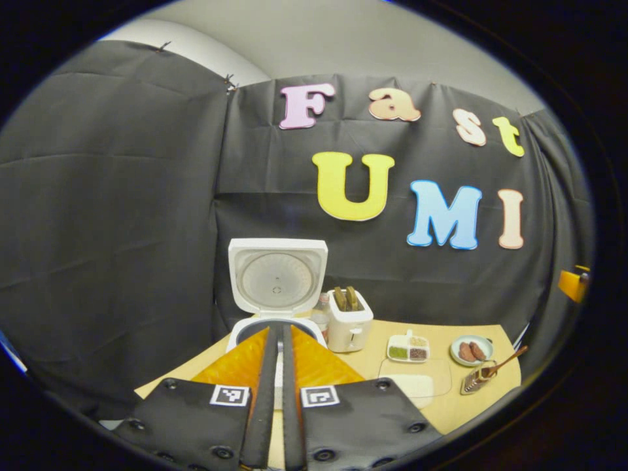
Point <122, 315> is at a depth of 52.3 cm.
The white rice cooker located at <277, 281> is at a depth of 59.5 cm.
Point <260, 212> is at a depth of 105.6 cm.
